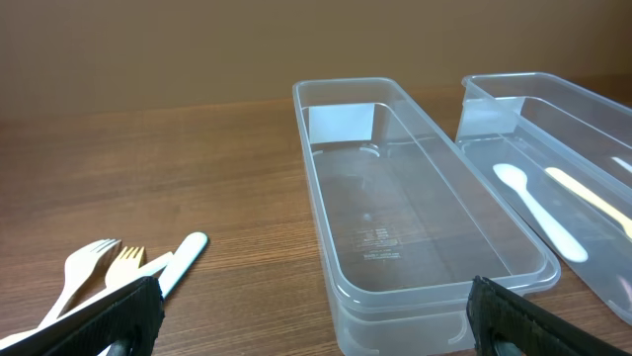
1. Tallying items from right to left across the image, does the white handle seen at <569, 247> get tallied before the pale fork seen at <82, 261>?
Yes
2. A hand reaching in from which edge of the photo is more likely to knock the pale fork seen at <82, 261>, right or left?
Left
